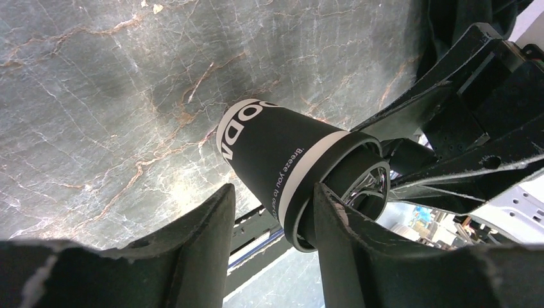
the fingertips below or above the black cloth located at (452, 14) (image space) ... Below
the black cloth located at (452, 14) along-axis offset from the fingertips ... 26.0cm
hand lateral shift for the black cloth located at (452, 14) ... Right by 21.6cm
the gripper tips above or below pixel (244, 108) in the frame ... Below
